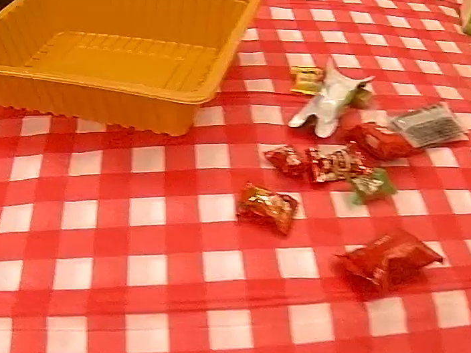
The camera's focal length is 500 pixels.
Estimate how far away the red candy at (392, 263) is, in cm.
37.0
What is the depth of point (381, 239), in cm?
35.4
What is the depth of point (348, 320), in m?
0.338
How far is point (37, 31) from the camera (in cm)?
49.9
